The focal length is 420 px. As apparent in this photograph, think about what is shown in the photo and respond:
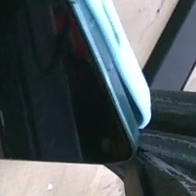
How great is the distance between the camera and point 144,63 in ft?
1.148

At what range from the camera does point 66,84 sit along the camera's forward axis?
11.9 cm

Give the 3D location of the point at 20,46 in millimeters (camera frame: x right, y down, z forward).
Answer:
(-22, -15, 117)

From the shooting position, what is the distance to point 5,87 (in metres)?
0.134

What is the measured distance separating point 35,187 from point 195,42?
20.8 cm

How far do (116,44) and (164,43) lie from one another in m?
0.243

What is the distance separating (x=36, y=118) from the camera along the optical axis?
13.4 cm

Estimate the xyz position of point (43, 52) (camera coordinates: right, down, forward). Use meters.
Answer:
(-0.015, -0.013, 0.114)

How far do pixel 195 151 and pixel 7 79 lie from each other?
6.9 cm

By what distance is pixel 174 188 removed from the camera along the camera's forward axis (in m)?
0.111

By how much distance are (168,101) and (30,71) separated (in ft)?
0.196

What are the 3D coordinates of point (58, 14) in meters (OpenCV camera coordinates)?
(-0.010, -0.021, 0.105)

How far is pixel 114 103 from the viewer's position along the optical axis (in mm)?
123

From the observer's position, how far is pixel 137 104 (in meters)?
0.135

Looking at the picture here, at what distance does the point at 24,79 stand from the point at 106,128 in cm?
2.9

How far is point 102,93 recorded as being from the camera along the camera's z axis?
120mm

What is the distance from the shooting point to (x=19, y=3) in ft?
0.349
